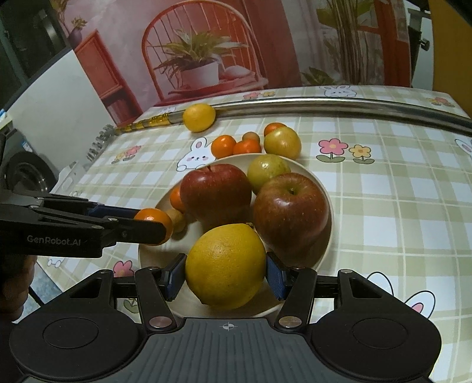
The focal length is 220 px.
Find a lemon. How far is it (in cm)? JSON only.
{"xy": [225, 265], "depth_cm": 11.8}
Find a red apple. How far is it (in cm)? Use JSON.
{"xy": [291, 211], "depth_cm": 15.5}
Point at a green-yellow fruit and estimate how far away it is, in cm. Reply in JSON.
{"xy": [264, 166], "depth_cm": 21.8}
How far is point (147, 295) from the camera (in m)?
0.073
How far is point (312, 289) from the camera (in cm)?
7.7
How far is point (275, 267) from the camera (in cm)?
11.3
